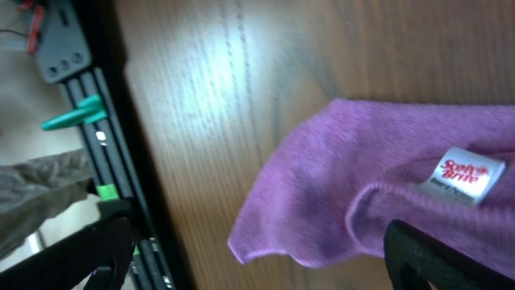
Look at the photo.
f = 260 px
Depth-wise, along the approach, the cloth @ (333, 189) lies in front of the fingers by 9.3cm.
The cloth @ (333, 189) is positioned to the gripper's right.
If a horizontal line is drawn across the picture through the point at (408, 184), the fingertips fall below it.
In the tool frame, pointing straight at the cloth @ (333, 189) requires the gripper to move down.
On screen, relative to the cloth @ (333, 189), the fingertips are lower.
